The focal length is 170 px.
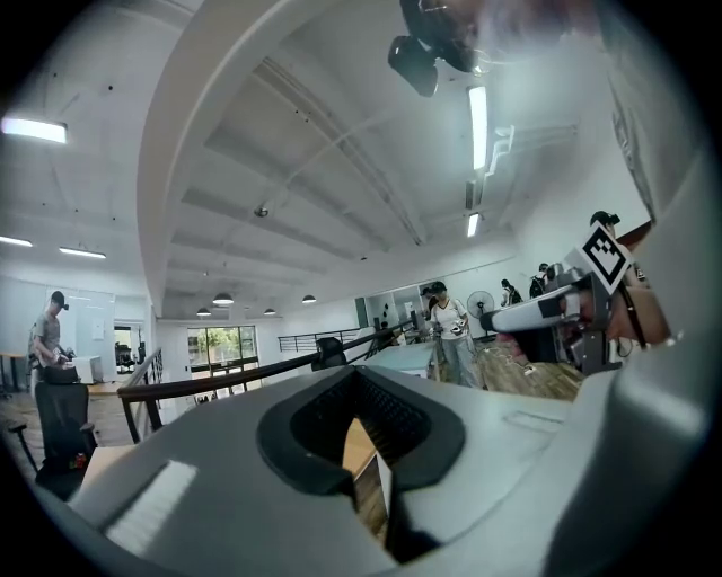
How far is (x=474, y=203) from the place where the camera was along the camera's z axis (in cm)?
232.4

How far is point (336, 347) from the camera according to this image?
150.3 cm

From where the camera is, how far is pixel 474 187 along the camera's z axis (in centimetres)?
197.2
